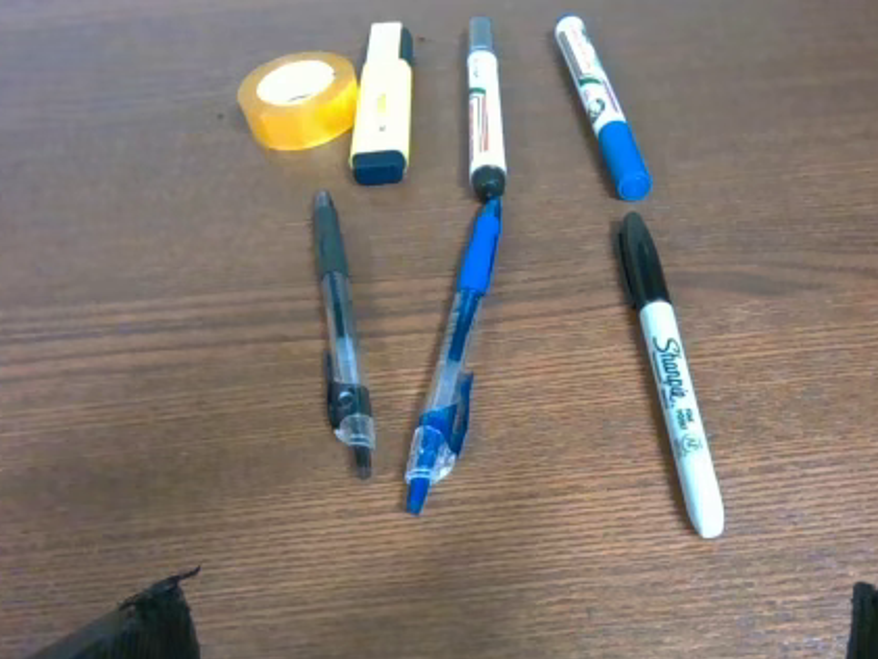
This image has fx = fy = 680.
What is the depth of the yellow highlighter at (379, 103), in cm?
32.6
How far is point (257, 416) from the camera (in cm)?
23.7
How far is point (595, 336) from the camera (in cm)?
25.2
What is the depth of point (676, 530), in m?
0.207
